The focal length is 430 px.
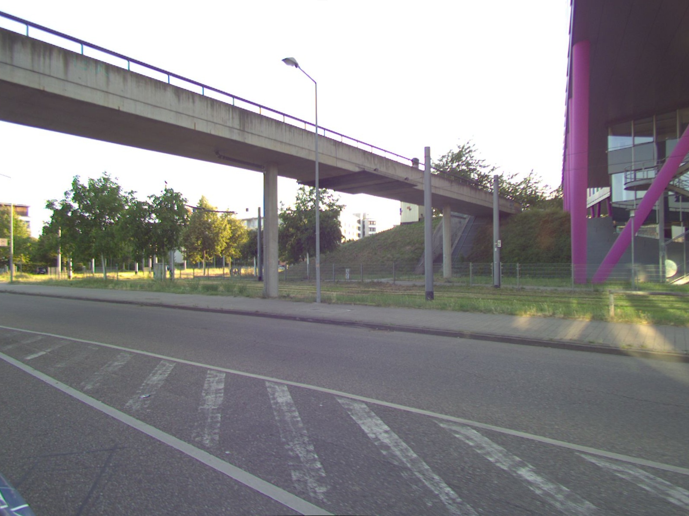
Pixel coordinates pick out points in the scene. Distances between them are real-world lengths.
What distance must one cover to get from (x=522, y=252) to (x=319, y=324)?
27920 millimetres

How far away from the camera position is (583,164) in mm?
23651

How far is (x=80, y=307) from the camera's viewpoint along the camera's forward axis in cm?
1595

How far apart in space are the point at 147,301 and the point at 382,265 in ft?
87.6

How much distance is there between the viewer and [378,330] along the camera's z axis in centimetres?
1087

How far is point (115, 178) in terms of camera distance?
99.9ft

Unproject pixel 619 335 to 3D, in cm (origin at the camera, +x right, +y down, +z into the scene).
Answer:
(572, 158, 925)

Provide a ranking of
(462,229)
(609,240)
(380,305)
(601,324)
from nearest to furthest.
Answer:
(601,324), (380,305), (609,240), (462,229)

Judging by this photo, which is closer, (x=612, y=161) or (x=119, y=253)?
(x=119, y=253)

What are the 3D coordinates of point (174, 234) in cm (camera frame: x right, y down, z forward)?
(-1016, -135, 2525)

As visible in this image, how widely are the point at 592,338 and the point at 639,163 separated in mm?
29516

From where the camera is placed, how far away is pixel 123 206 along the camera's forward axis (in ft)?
96.9

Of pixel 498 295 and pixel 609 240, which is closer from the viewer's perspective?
pixel 498 295

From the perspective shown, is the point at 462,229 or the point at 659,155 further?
the point at 462,229

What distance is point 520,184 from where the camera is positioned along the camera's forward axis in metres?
57.5

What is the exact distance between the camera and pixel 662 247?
89.1 feet

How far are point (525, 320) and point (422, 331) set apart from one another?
122 inches

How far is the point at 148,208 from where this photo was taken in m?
24.6

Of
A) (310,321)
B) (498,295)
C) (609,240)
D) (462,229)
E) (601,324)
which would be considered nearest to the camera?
(601,324)

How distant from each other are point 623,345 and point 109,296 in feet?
68.0

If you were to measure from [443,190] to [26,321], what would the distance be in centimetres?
2458

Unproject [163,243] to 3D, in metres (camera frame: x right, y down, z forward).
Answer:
(-10.87, -0.87, 25.34)

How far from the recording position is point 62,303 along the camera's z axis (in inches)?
700
